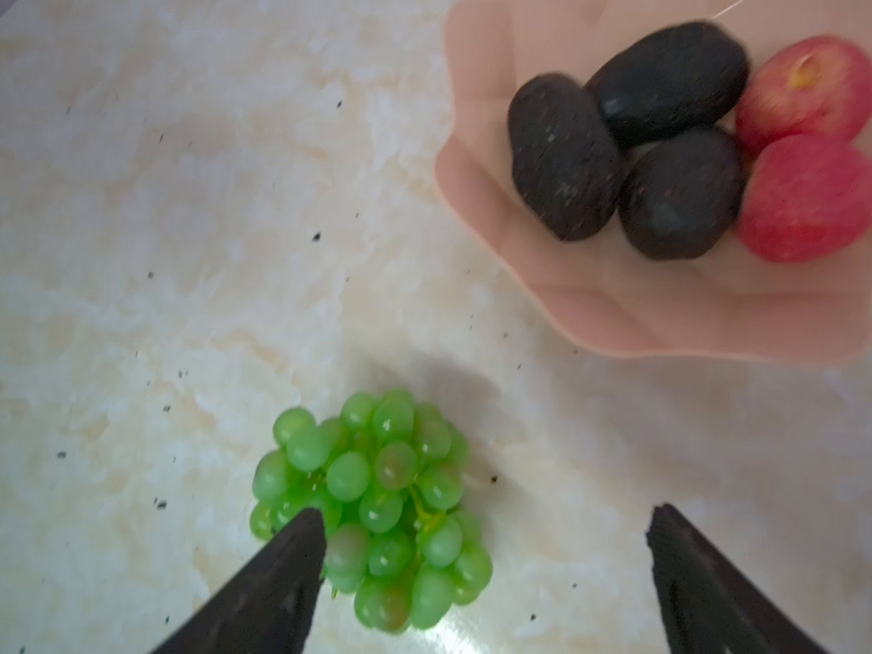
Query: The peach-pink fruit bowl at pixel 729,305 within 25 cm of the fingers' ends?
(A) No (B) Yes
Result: B
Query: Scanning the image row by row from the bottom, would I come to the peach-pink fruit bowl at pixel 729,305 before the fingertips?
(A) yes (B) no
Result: B
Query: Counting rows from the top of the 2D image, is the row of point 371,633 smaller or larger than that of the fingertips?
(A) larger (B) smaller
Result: A
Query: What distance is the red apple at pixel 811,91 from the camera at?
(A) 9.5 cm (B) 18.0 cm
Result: B
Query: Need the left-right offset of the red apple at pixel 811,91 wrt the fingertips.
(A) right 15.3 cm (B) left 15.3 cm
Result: A
